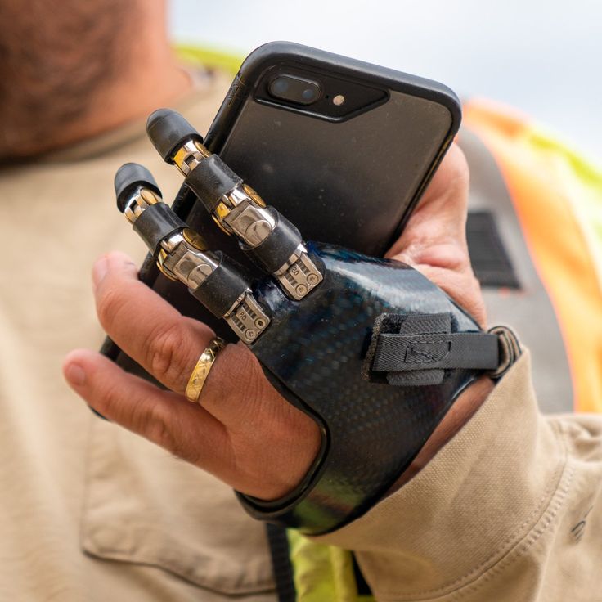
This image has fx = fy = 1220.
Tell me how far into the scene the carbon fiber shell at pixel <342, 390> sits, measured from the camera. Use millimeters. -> Roughly 438 millimeters from the viewpoint.
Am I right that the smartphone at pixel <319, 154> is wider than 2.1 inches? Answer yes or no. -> Yes
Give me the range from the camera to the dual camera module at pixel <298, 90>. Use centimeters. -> 44.1 centimeters, roughly.
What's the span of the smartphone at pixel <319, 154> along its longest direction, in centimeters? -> Looks like 15.8 centimeters.
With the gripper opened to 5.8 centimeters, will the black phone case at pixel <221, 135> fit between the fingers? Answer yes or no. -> No
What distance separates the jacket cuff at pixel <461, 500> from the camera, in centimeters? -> Maybe 47.1 centimeters.
